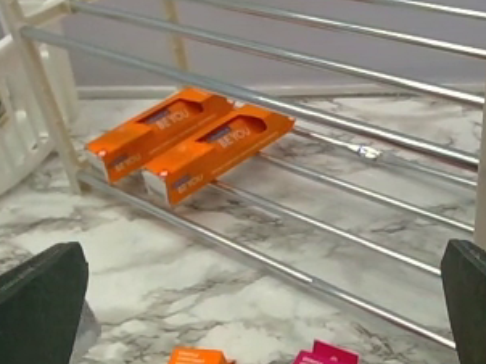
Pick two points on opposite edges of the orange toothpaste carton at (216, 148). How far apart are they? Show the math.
Actual size: about 4.8 cm
Edges: (203, 127), (229, 168)
Size in the image = sqrt((229 - 203)^2 + (168 - 127)^2) = 49 px
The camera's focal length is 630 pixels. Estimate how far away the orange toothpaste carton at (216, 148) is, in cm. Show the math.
Distance = focal length * actual size / size in the image = 630 * 4.8 / 49 = 61.7 cm
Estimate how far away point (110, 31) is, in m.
0.825
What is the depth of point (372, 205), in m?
0.609
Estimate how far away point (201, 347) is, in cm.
49.9
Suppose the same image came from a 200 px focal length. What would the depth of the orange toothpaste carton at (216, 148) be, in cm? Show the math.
Distance = focal length * actual size / size in the image = 200 * 4.8 / 49 = 19.6 cm
